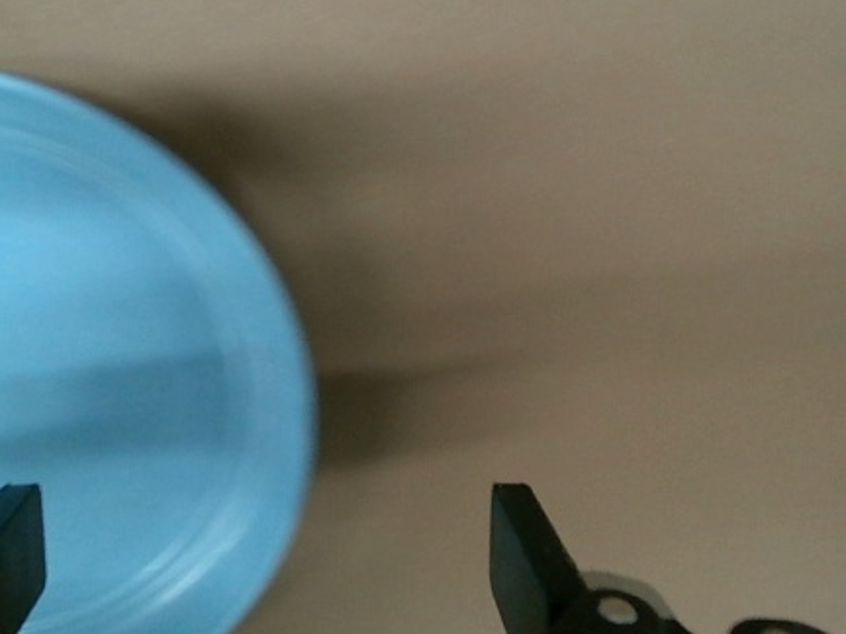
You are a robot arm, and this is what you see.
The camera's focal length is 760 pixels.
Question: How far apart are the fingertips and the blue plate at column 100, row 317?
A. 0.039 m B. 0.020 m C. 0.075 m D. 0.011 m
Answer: C. 0.075 m

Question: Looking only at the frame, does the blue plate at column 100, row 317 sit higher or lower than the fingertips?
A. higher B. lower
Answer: A. higher

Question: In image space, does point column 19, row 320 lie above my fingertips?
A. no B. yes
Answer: B. yes

